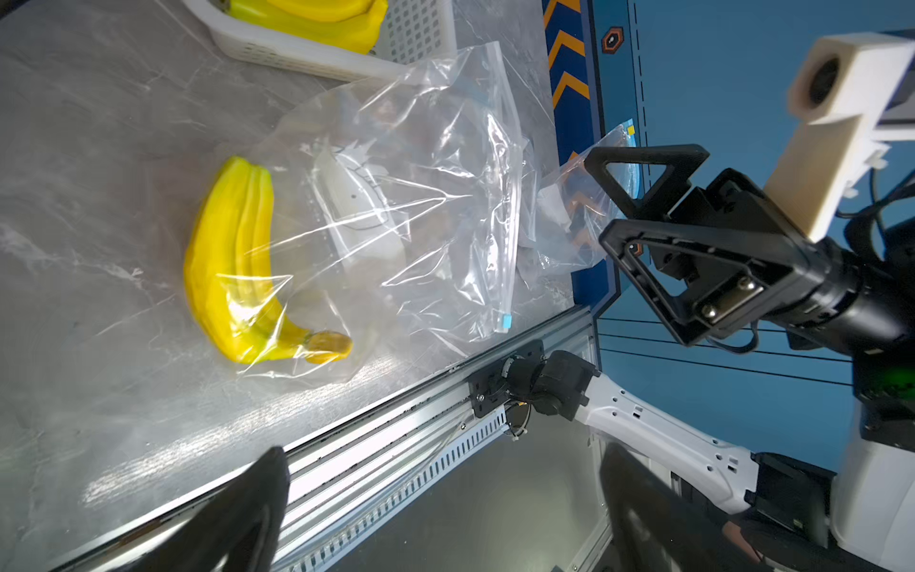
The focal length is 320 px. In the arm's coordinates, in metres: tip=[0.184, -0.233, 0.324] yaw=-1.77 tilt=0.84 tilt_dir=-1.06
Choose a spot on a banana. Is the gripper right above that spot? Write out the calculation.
Banana: pixel (236, 308)
Where the gripper would land: (271, 352)
Gap right in the picture ~ -0.026 m
Gap up in the picture ~ 0.037 m
Picture right, in the arm's axes = (cos(yaw), sin(yaw)) = (cos(-1.77), sin(-1.77)) = (-0.198, -0.980)
Picture up, in the arm's axes = (-sin(yaw), cos(yaw)) = (0.980, -0.198)
Move = gap right * picture right + gap up * picture up = -0.026 * (-0.198, -0.980) + 0.037 * (0.980, -0.198) = (0.041, 0.018) m
Target = tip + move = (0.184, -0.233) + (0.041, 0.018) = (0.225, -0.215) m
Length of the move = sqrt(0.041**2 + 0.018**2) = 0.045 m
Lined up (within 0.02 m)? 0.045 >= 0.02, so no
